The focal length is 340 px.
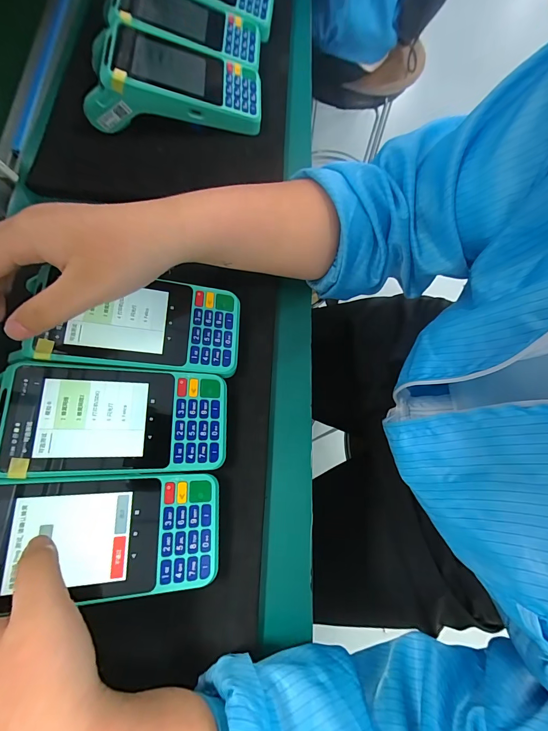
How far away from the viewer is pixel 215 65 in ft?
1.24

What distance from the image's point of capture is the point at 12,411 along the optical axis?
21.9 cm

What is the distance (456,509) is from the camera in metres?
0.20

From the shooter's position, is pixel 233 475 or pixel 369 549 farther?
pixel 369 549

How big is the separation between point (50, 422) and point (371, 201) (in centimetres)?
28.8

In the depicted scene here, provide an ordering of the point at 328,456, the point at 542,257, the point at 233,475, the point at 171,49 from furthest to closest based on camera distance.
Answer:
the point at 328,456 → the point at 171,49 → the point at 233,475 → the point at 542,257

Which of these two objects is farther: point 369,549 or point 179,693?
point 369,549

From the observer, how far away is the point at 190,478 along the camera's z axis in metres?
0.24

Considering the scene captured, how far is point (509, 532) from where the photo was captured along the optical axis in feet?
0.57

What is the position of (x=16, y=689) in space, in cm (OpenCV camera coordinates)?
(-11.2, 14.1, 14.9)

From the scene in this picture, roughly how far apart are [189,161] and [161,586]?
0.39 meters

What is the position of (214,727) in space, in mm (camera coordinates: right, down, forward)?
(-31, 190, 179)

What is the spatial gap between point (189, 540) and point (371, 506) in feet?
1.04

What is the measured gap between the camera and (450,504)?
0.21 meters

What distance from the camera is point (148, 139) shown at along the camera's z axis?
35.9 cm

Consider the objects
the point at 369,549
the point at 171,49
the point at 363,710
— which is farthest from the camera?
the point at 369,549

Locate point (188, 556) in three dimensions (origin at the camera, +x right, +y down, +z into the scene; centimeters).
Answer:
(-5.7, 12.7, 22.8)

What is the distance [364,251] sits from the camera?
0.933ft

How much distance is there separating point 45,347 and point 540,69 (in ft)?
1.20

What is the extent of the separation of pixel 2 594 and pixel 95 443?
92 mm

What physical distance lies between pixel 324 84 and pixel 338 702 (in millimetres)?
1141

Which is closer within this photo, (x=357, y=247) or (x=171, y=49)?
(x=357, y=247)

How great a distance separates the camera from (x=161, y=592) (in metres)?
0.22
